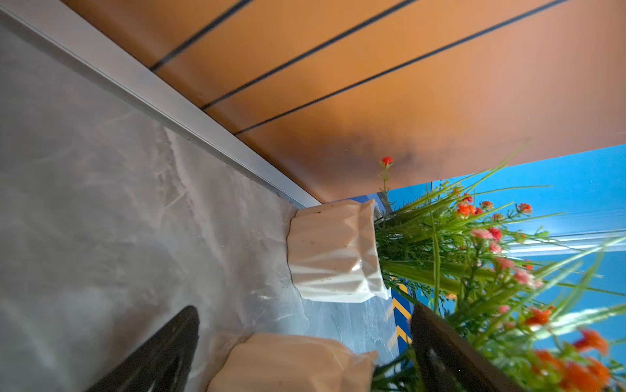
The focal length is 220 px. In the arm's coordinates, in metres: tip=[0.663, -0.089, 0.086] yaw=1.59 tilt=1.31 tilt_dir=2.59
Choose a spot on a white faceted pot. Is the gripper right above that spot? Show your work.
White faceted pot: pixel (331, 238)
Going straight down, the gripper lands at: (203, 316)
Gap right in the image ≈ 0.079 m
Gap up in the image ≈ 0.054 m
Image right, in the arm's axes = (cos(yaw), sin(yaw)) = (cos(1.59), sin(1.59)) = (-0.019, 1.000)
Image up, in the arm's axes = (-sin(yaw), cos(yaw)) = (-1.000, -0.019)
Move = gap right * image right + gap up * image up = 0.079 * (-0.019, 1.000) + 0.054 * (-1.000, -0.019) = (-0.056, 0.078) m
New position = tip + move = (0.663, -0.089) + (-0.056, 0.078) = (0.607, -0.011) m
Distance to move = sqrt((-0.056)^2 + 0.078^2) = 0.096 m
Lined up (within 0.02 m)? 0.096 >= 0.02, so no
